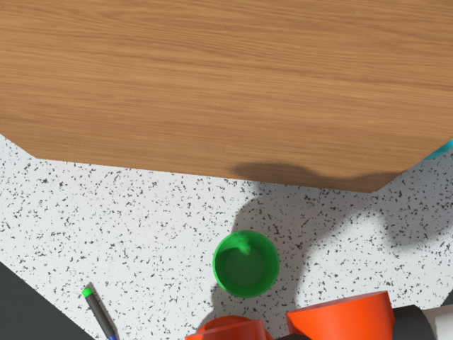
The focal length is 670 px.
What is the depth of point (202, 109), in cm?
61.1
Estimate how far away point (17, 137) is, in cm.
82.9
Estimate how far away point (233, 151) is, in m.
0.779
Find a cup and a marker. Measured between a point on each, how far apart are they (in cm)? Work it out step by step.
Cup: at (245, 263), depth ~ 93.8 cm
Marker: at (99, 314), depth ~ 91.7 cm
Gap across the image ~ 21.2 cm
Depth gap = 93.8 - 91.7 = 2.1 cm
Total distance = sqrt(gap across the image**2 + depth gap**2) = sqrt(21.2**2 + 2.1**2) = 21.3 cm
